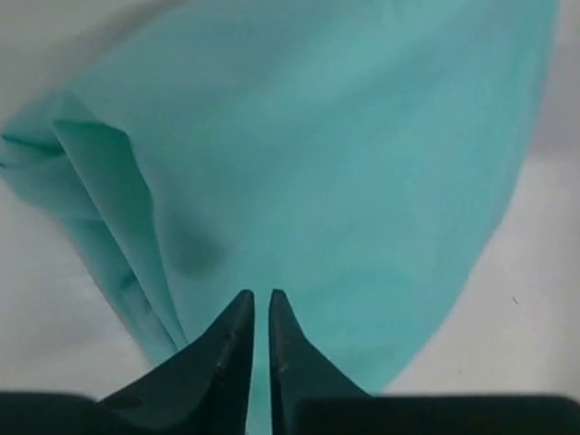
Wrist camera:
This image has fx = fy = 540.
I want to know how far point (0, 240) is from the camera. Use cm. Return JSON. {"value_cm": 17.3}
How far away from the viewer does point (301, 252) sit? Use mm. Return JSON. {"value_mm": 220}
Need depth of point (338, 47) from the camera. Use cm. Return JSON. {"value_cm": 19.2}
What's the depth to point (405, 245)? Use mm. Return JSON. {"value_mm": 268}
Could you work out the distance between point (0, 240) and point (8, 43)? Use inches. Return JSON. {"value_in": 2.4}
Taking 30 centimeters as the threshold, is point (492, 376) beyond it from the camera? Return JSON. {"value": true}
